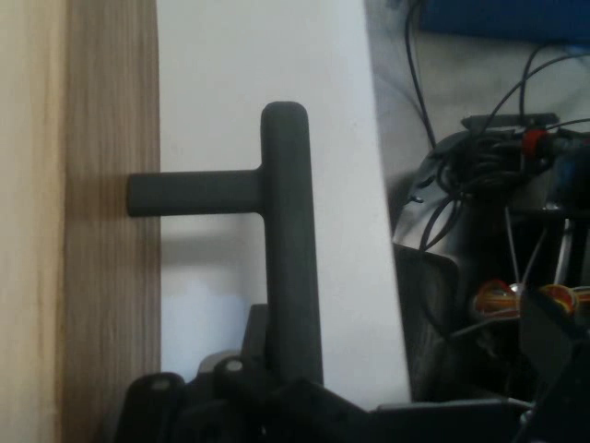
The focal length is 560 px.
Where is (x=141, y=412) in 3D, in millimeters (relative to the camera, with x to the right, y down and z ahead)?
(-30, 38, 111)

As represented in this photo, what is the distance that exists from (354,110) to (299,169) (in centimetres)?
10.9

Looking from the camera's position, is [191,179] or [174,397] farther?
[191,179]

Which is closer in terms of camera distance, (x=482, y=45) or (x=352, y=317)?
(x=352, y=317)

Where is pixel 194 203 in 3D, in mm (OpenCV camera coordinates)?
(-28, -5, 153)

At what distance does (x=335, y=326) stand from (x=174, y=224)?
7.9 centimetres

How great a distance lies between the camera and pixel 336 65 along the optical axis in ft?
0.829

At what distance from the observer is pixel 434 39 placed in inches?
32.39

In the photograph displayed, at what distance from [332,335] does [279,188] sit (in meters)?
0.102

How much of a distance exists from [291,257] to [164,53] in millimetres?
148

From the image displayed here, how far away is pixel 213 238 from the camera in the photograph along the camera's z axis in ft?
0.770

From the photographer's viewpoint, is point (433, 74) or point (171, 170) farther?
point (433, 74)

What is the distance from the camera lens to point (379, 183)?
24.3 cm

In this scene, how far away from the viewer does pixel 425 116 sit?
78.9cm

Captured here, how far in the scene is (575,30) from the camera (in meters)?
0.807

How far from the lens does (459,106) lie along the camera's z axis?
2.637ft

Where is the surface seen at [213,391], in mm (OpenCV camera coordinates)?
(-19, 39, 127)

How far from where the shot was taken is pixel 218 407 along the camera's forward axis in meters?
0.117

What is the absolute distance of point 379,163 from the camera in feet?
0.807

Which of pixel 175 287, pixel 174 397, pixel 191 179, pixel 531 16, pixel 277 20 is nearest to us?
pixel 174 397

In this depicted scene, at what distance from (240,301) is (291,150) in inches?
3.89

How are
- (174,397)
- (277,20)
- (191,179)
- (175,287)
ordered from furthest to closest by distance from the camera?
(277,20), (175,287), (191,179), (174,397)

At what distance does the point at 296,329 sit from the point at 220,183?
0.045 meters
